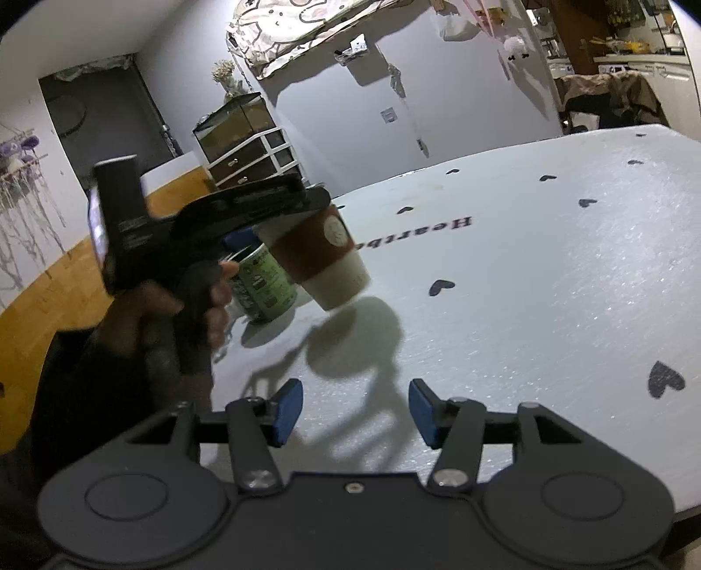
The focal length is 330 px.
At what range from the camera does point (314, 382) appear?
266 mm

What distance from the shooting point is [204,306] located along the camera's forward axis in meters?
0.219

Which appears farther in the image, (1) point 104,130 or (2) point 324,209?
(1) point 104,130

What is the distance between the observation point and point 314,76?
1115 millimetres

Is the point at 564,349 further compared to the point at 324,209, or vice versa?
the point at 324,209

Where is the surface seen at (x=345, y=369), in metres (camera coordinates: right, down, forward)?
(-0.010, 0.052, 0.263)

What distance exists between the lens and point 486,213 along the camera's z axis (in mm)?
381

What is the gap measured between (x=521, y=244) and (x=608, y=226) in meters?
0.099

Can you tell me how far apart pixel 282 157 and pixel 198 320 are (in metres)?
1.273

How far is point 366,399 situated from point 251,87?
1.523 m

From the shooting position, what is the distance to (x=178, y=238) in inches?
7.25

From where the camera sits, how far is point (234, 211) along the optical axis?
194 mm

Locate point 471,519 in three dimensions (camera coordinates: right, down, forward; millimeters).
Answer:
(20, 37, 46)

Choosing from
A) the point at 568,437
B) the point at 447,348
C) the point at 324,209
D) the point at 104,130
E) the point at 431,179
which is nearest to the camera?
the point at 568,437

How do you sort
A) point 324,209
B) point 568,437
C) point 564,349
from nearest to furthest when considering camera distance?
point 568,437 → point 564,349 → point 324,209

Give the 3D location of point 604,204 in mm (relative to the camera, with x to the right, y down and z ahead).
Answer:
(278, -114, 279)

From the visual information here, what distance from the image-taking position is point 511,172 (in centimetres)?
46.7

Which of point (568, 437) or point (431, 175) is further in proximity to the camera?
point (431, 175)

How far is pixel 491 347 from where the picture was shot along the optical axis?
213mm

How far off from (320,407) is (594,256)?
0.864 ft

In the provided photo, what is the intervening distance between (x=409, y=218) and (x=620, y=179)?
324mm

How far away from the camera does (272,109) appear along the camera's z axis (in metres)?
1.256

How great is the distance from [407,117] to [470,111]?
25.3cm
